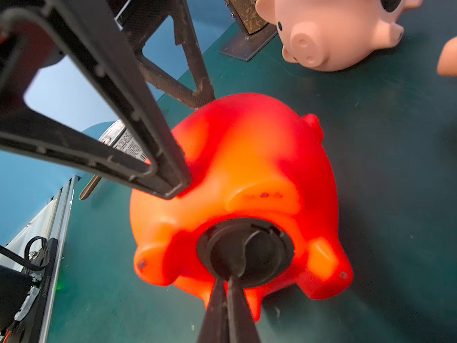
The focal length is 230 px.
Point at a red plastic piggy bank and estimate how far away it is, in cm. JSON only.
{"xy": [250, 223], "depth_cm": 8.8}
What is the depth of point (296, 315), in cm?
13.3
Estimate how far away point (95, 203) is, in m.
0.40
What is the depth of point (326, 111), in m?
0.21
